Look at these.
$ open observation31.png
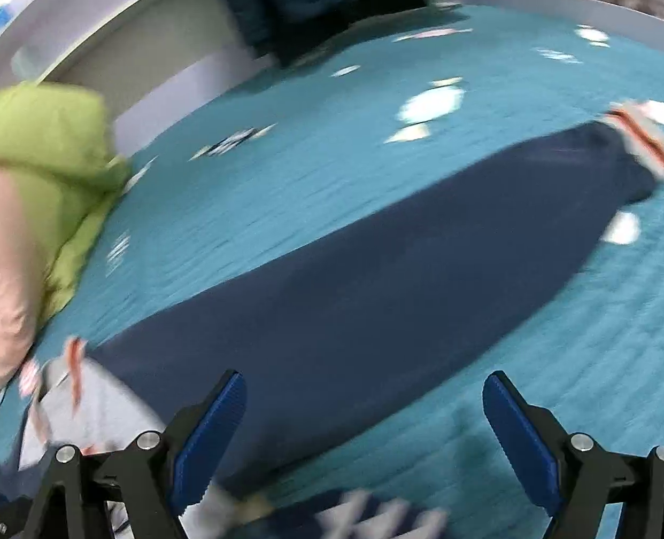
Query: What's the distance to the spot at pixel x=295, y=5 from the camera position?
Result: about 469 millimetres
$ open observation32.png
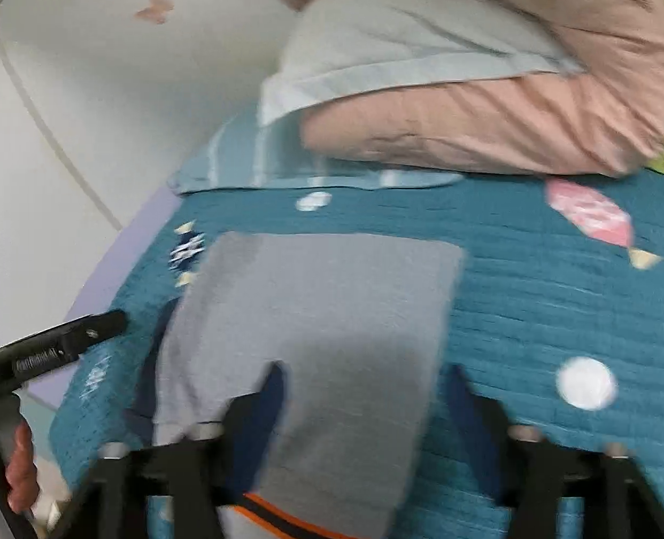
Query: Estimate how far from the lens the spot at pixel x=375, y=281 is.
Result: about 234 millimetres
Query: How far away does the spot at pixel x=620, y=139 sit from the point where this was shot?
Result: about 190 millimetres
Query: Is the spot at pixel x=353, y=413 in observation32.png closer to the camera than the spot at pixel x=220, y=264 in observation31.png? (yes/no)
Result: yes
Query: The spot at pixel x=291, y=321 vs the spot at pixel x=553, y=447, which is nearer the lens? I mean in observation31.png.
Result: the spot at pixel x=553, y=447
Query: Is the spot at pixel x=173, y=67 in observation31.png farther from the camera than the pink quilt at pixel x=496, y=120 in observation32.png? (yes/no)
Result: yes
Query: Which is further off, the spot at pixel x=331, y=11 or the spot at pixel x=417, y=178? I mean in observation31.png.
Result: the spot at pixel x=331, y=11
